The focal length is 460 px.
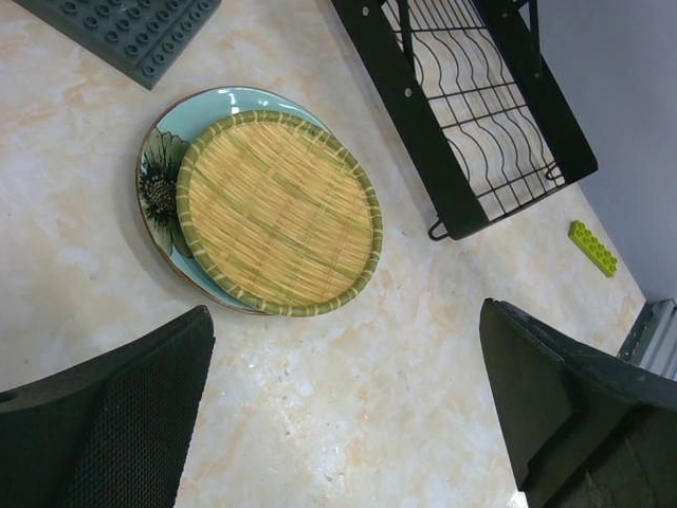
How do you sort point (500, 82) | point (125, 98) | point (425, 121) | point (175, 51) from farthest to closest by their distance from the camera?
point (500, 82) > point (425, 121) > point (175, 51) > point (125, 98)

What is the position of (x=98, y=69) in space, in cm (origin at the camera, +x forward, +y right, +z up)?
(36.0, -18.7, 14.4)

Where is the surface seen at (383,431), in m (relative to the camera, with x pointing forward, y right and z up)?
(0.392, 0.039, -0.153)

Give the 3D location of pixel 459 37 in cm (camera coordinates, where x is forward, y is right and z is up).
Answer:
(60.7, 16.3, 29.1)

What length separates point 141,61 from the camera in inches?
14.50

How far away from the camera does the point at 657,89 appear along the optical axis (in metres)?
0.626

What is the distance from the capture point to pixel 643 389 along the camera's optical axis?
76 millimetres

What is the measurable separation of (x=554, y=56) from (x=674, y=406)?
30.35 inches

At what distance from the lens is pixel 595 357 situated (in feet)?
0.309

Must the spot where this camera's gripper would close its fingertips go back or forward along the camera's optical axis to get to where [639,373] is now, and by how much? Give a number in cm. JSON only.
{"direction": "back", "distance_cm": 6.3}

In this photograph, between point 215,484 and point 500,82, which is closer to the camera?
point 215,484

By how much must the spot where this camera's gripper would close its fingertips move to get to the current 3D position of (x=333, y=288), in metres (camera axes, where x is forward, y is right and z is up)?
(0.226, -0.008, -0.009)

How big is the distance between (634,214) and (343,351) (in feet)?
1.950

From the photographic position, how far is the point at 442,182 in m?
0.456

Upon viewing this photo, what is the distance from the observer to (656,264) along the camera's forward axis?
2.401 ft

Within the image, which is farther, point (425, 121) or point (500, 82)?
point (500, 82)

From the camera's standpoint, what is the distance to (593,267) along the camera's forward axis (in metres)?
0.647

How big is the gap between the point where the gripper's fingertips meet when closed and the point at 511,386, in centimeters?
5.3

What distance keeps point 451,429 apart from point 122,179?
0.359 metres

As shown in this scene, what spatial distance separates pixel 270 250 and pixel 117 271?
110 mm

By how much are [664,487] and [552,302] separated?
22.01 inches

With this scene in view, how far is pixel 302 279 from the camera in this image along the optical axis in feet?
1.205

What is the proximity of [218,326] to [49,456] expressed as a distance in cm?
28.4

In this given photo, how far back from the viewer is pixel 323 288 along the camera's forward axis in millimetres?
372

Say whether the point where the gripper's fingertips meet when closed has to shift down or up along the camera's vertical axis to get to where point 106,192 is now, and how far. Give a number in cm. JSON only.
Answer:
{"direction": "up", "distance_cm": 6.4}

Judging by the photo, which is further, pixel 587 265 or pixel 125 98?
pixel 587 265

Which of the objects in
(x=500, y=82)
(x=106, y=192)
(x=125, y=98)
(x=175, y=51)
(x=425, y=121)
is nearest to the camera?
(x=106, y=192)
